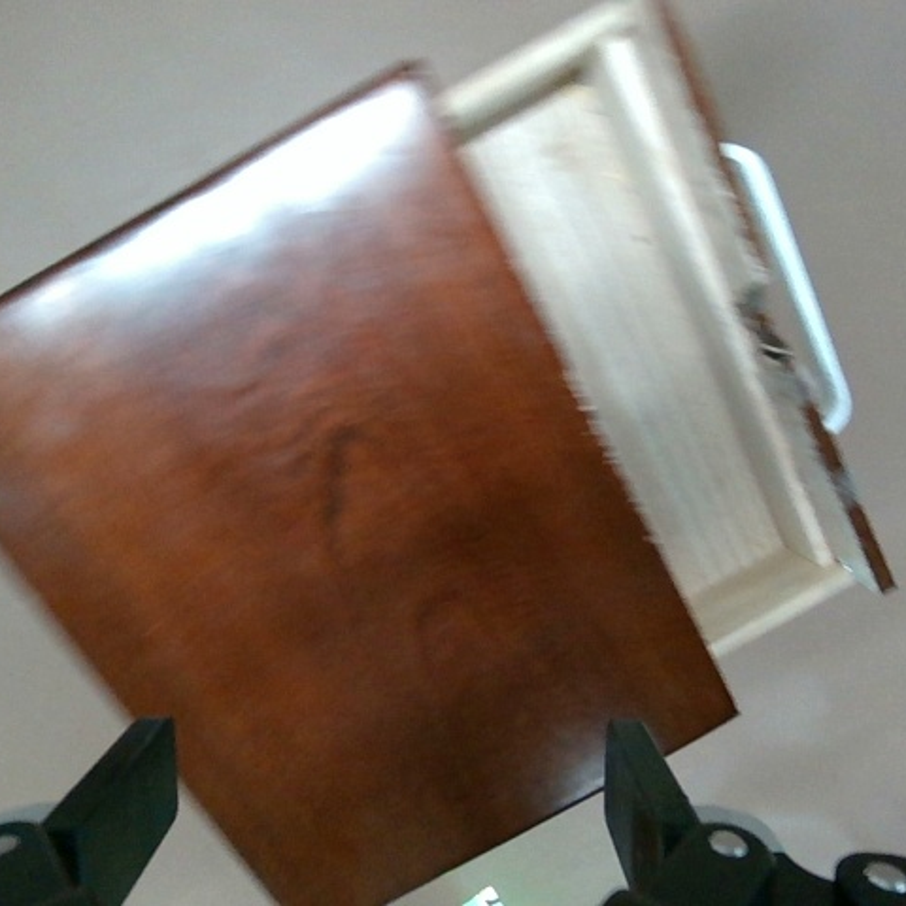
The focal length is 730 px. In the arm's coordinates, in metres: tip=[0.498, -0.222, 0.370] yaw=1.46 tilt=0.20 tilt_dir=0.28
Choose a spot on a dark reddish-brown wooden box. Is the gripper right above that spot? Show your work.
Dark reddish-brown wooden box: at (319, 491)
Where the gripper would land: (384, 500)
Offset right in the image ≈ -0.028 m
Offset up in the image ≈ 0.005 m
Image right, in the arm's axes = (cos(yaw), sin(yaw)) = (cos(1.46), sin(1.46)) = (0.111, 0.994)
Image up, in the arm's axes = (-sin(yaw), cos(yaw)) = (-0.994, 0.111)
Move = offset right × image right + offset up × image up = -0.028 × (0.111, 0.994) + 0.005 × (-0.994, 0.111) = (-0.008, -0.027) m
New position = tip + move = (0.498, -0.222) + (-0.008, -0.027) = (0.490, -0.249) m
Length of the move = √((-0.008)² + (-0.027)²) = 0.028 m
Lined up (within 0.02 m)? 0.028 ≥ 0.02, so no
